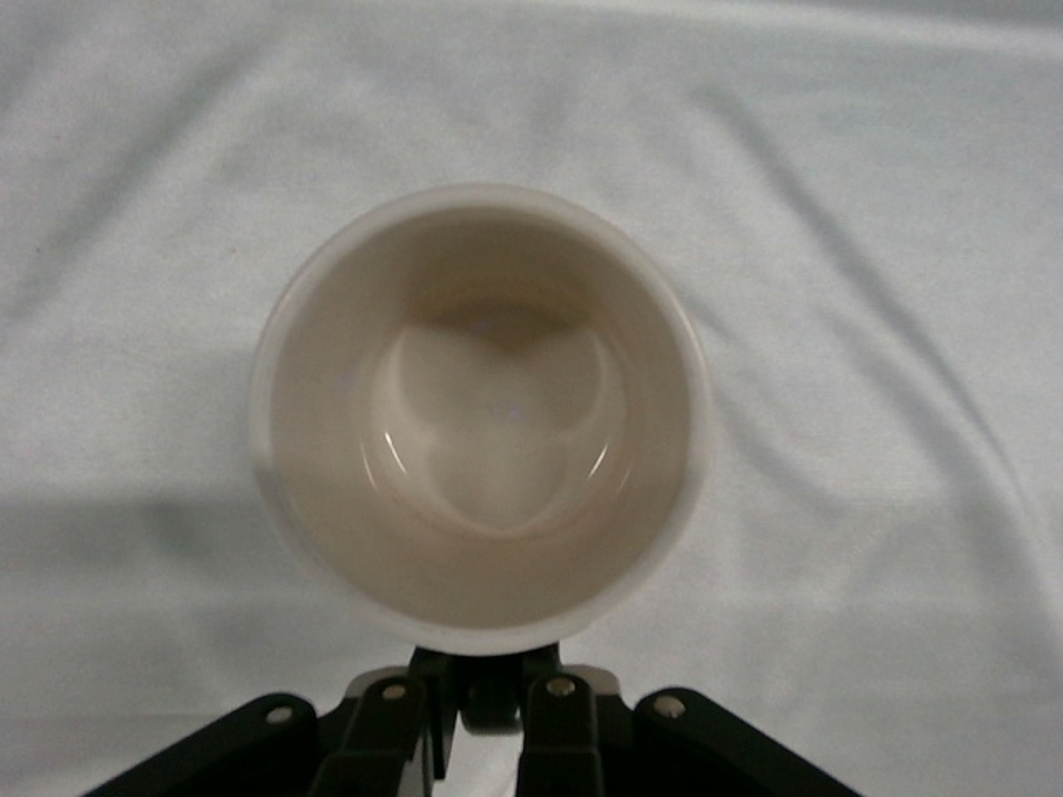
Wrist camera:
How wide should I open the fingers to get around the off-white round ceramic white mug?
a) 6.7 centimeters
b) 15.5 centimeters
c) 23.5 centimeters
d) 10.2 centimeters
d) 10.2 centimeters
which is nearer, the cloth or the off-white round ceramic white mug
a) the cloth
b) the off-white round ceramic white mug
b) the off-white round ceramic white mug
